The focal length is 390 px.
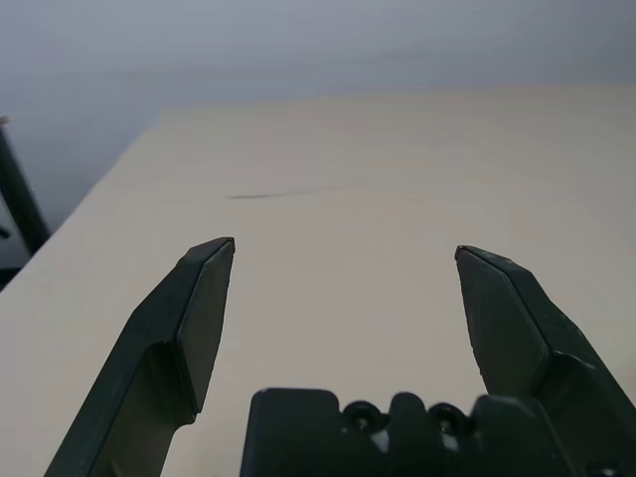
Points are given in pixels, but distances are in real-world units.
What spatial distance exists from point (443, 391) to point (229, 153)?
46.2cm

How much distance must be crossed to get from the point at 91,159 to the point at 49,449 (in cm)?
74.7

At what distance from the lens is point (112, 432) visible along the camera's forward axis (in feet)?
0.20

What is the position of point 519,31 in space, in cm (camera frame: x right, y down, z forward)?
(37.9, -39.6, 73.2)

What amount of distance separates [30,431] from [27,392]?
3.4 cm

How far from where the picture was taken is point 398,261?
0.33m

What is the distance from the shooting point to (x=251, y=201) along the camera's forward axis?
0.46 meters

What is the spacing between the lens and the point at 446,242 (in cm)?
35.4

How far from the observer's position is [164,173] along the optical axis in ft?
1.79

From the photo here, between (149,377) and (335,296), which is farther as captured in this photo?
(335,296)

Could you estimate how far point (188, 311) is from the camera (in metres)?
0.08

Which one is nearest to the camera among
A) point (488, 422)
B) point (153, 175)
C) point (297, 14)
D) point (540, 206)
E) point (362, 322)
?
point (488, 422)

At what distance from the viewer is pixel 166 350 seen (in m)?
0.08

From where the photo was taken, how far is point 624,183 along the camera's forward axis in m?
0.42

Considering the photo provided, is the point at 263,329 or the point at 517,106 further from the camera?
the point at 517,106

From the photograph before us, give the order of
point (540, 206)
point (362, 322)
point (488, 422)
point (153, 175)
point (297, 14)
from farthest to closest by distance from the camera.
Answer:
point (297, 14), point (153, 175), point (540, 206), point (362, 322), point (488, 422)

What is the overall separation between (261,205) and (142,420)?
1.272ft

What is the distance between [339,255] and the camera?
349 mm

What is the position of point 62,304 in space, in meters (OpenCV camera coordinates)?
(-0.209, 0.052, 0.316)

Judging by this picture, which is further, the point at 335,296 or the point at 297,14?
the point at 297,14

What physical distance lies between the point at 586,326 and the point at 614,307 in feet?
0.11

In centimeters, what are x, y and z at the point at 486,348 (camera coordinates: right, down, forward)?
(4.3, 2.7, 9.9)

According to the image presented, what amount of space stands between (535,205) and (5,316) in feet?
1.61
